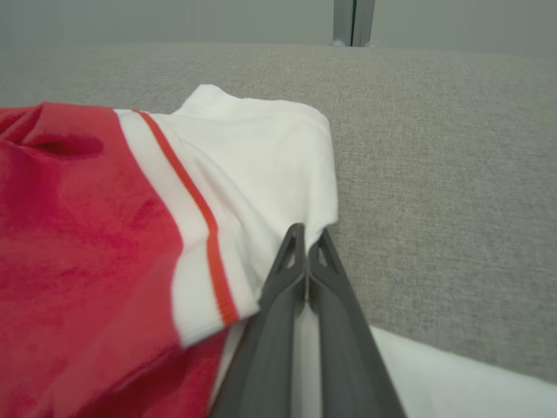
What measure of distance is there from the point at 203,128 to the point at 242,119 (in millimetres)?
20

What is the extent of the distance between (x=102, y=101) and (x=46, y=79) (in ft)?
0.293

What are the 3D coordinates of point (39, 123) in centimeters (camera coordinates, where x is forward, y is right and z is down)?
(12.2, -10.0, -3.6)

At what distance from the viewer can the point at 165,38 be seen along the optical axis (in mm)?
642

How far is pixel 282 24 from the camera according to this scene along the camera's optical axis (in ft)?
1.843

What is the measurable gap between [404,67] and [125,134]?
0.649 ft

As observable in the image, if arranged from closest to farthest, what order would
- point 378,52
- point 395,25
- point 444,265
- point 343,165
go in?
1. point 444,265
2. point 343,165
3. point 378,52
4. point 395,25

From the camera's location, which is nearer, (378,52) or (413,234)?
(413,234)

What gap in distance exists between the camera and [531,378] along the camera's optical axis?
7.9cm

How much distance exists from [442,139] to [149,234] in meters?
0.148

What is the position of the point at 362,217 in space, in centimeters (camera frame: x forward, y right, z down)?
(11.9, 3.6, 0.4)

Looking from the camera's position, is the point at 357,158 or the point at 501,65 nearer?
the point at 357,158

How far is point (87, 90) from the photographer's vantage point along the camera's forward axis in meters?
0.218

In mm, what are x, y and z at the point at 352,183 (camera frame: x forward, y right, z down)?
(132, 35, -12)

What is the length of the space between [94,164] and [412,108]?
6.62 inches

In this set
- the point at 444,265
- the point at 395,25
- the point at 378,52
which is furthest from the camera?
the point at 395,25

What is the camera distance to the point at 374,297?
9.8 centimetres

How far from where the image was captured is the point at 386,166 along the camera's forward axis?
137mm

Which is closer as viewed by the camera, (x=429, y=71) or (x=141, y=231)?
(x=141, y=231)

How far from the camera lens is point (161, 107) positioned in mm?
188

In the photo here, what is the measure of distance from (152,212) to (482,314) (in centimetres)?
12.1

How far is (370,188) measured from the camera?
0.129m

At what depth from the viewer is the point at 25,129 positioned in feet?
0.405
